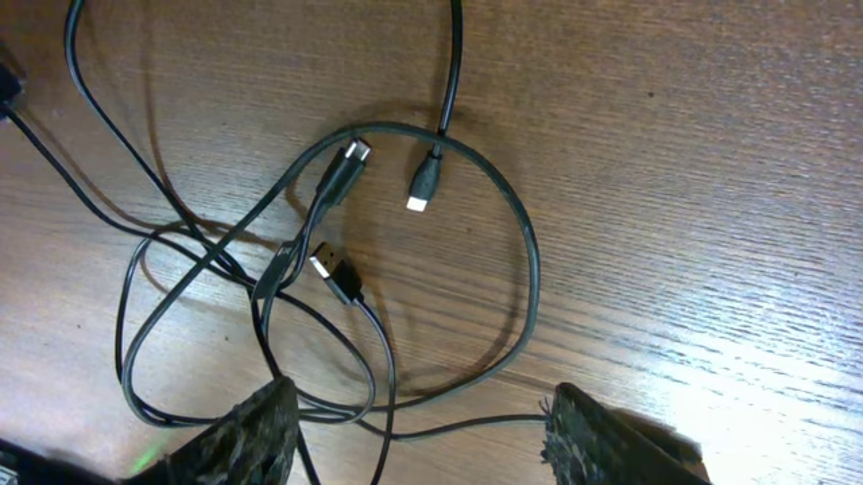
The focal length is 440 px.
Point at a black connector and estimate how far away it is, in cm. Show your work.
Pixel: (337, 271)
Opposite edges: (317, 248), (361, 301)
Size in pixels = √((361 − 317)² + (301 − 248)²) = 69 px
Actual size ≈ 3.4 cm
Distance from the camera = focal length × actual size / size in pixels = 440 × 3.4 / 69 = 21.7 cm
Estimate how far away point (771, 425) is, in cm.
18.5
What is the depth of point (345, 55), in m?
0.171
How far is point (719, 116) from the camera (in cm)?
14.2
